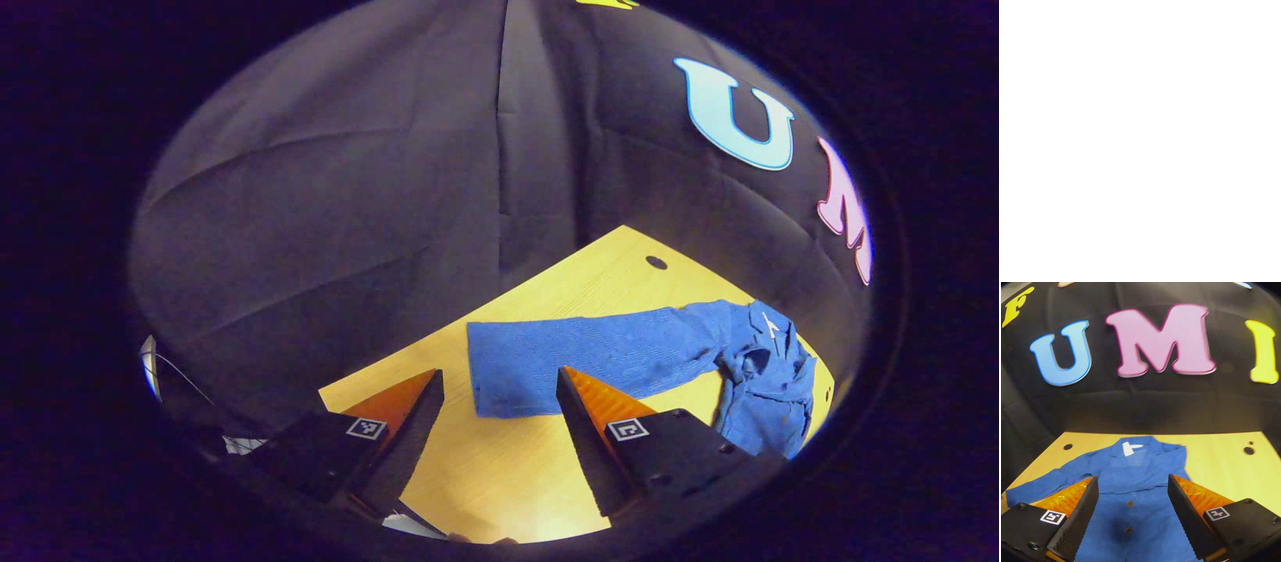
From where the picture was taken, the yellow table at <1236, 473> is about 400 mm away.
Pixel <1129, 504> appears at a camera distance of 345 mm.
Of the blue jacket at <1133, 500> and pixel <1077, 356>, the one nearer the lens is the blue jacket at <1133, 500>.
The camera sees pixel <1019, 465> at a depth of 766 mm.
A straight line from the yellow table at <1236, 473> to the blue jacket at <1133, 500> would be 372 mm long.
The camera depth at pixel <1087, 474> is 461 mm.
